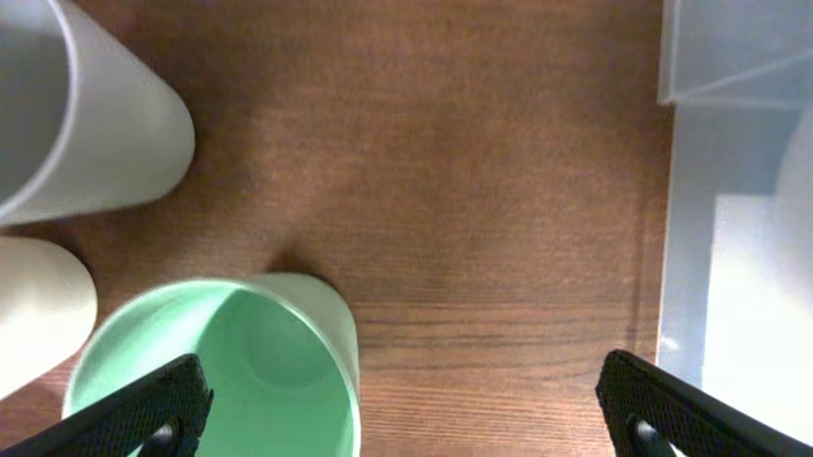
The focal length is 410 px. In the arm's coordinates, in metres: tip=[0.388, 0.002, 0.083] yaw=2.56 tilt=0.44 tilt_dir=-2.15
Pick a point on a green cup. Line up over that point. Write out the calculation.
Green cup: at (267, 328)
Where the gripper would land: (406, 301)
Error right in the image ≈ -0.062 m
Error up in the image ≈ -0.012 m
Image right, in the arm's axes = (cos(yaw), sin(yaw)) = (cos(2.56), sin(2.56)) = (-0.836, 0.549)
Image up, in the arm's axes = (-sin(yaw), cos(yaw)) = (-0.549, -0.836)
Move = error right × image right + error up × image up = -0.062 × (-0.836, 0.549) + (-0.012) × (-0.549, -0.836) = (0.058, -0.024) m
Target = tip + move = (0.388, 0.002) + (0.058, -0.024) = (0.446, -0.022) m
Length of the move = √(0.058² + (-0.024)²) = 0.063 m
Already lined up (within 0.02 m)? 0.063 ≥ 0.02, so no
